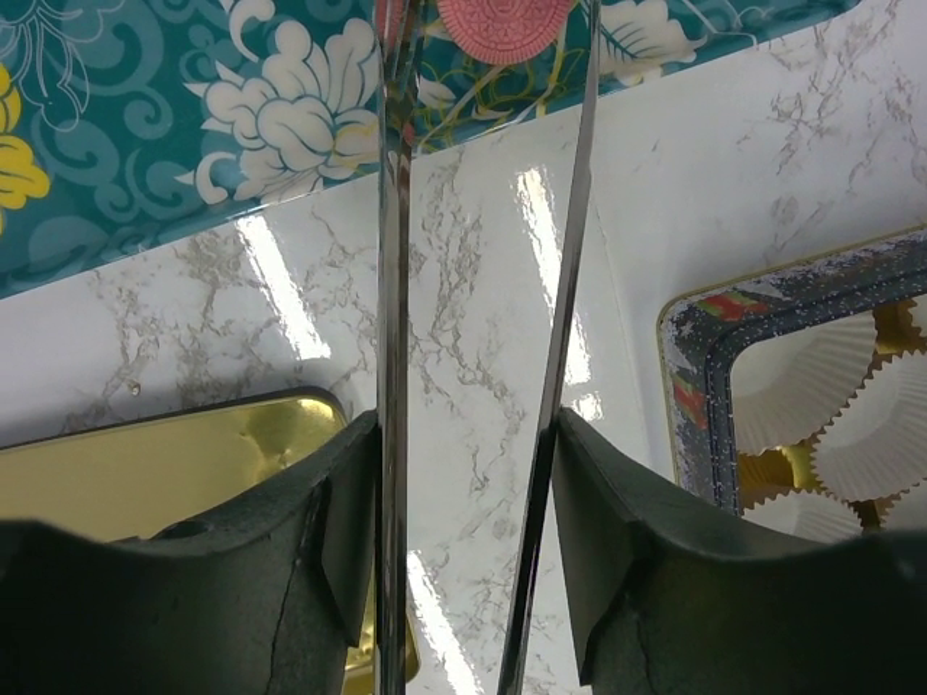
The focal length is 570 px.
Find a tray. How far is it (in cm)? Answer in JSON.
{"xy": [160, 119], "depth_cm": 19.2}
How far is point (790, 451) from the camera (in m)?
0.25
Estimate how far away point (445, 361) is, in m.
0.24
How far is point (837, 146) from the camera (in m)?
0.23
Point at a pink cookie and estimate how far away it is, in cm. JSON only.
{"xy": [503, 32], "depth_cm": 18.2}
